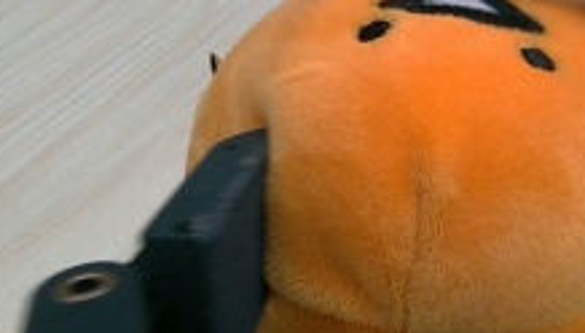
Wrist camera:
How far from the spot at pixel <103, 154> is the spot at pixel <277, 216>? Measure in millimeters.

159 millimeters

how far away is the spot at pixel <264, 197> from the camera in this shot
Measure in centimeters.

8 centimeters

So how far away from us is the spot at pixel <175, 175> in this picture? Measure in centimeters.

22 centimeters

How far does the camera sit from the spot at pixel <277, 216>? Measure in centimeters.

8 centimeters

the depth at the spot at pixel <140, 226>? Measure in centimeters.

20 centimeters

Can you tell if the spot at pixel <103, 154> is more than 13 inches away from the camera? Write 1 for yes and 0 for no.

0

